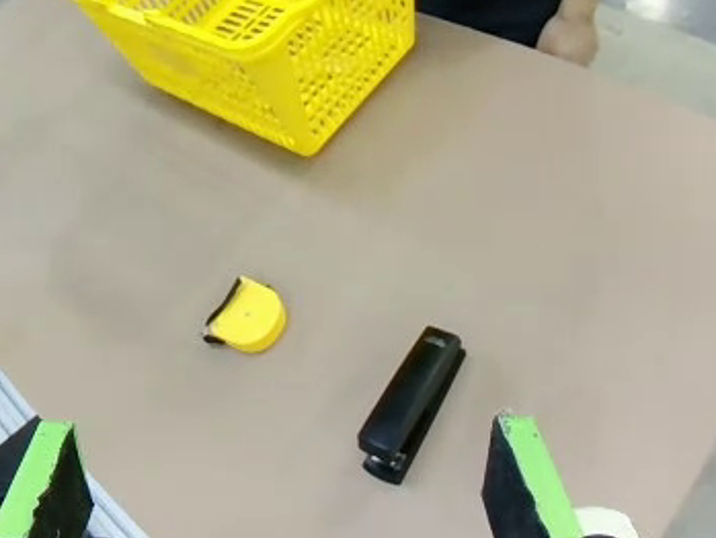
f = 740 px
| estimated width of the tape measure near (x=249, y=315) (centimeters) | 6 |
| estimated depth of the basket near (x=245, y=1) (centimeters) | 93 |
